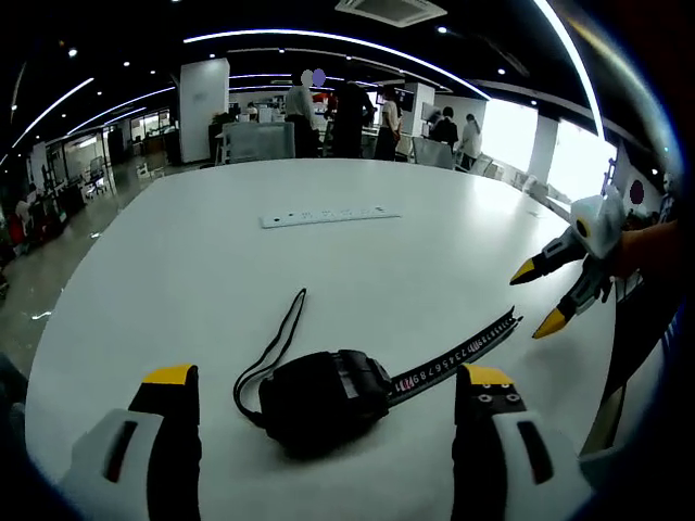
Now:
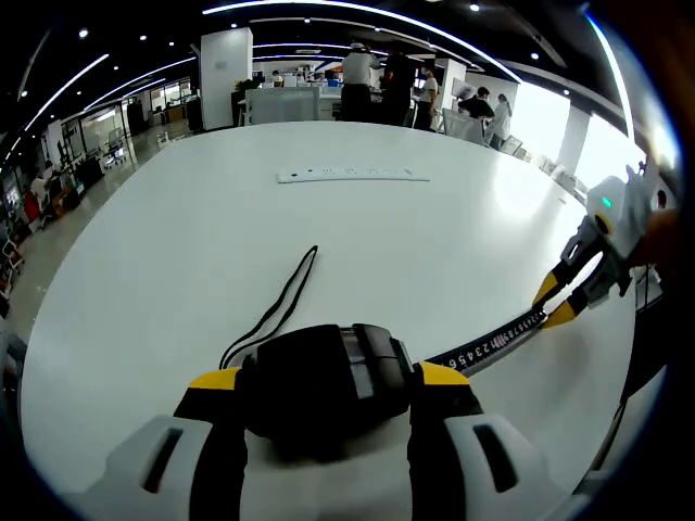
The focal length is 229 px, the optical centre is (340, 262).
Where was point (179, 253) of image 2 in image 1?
[181, 297]
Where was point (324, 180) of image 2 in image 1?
[305, 224]
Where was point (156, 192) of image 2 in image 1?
[148, 234]
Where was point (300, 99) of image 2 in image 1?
[275, 134]
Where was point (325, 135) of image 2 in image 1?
[302, 175]
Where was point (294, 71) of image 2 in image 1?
[269, 102]
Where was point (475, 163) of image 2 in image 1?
[446, 190]
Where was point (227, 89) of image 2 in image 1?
[205, 121]
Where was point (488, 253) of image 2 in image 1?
[456, 279]
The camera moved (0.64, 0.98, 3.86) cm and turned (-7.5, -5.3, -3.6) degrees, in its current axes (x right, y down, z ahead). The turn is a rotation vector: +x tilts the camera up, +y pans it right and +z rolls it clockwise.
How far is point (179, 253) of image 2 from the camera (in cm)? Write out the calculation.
Match in image 1: (181, 297)
Lens distortion: too large to triangulate
Depth by eye ≈ 21.8 cm
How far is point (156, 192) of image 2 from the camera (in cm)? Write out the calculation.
Match in image 1: (148, 234)
Lens distortion: too large to triangulate
Depth by eye ≈ 32.4 cm
